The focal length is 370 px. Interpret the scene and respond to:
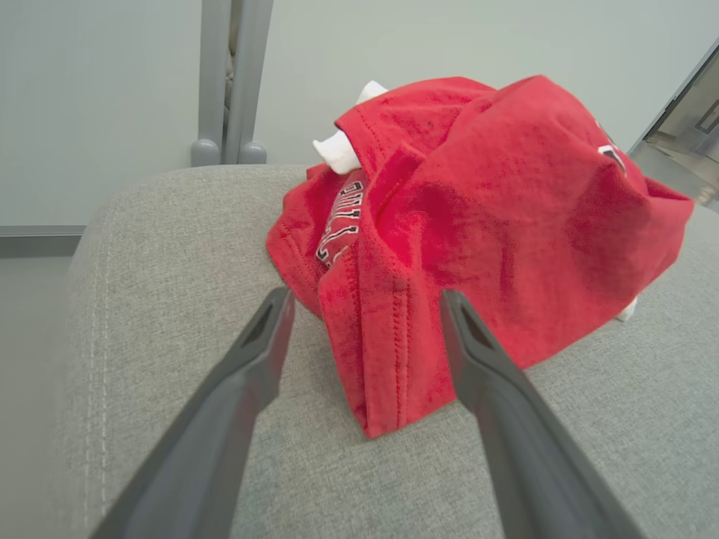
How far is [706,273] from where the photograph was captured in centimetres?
38.1

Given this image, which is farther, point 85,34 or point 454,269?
point 85,34

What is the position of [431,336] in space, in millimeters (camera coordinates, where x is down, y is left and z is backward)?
(25, -27, -135)

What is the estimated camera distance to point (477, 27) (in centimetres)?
58.3

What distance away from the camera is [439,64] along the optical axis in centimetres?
60.0

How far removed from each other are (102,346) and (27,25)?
1.454 ft

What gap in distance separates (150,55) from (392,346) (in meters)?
0.52

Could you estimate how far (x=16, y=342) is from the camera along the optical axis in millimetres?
473

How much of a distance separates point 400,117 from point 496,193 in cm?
7.1

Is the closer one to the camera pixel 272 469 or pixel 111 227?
pixel 272 469

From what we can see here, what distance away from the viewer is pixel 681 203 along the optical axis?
0.16m

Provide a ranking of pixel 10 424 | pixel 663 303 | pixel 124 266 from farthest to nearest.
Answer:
pixel 10 424 > pixel 663 303 > pixel 124 266

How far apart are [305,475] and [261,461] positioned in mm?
18

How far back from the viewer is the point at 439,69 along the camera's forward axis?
60.5 centimetres

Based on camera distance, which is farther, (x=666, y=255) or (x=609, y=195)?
(x=666, y=255)

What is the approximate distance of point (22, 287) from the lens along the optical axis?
1.763 feet

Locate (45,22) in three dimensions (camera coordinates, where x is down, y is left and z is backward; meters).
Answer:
(-0.274, 0.346, -0.398)

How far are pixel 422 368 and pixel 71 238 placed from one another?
2.271 ft

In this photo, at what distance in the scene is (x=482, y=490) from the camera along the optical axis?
140 mm

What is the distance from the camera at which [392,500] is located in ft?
0.43

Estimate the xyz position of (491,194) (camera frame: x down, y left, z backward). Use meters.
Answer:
(-0.027, -0.047, -0.133)

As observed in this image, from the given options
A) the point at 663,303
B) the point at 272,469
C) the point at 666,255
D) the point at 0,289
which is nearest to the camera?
the point at 272,469

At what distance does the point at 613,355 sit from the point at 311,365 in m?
0.19
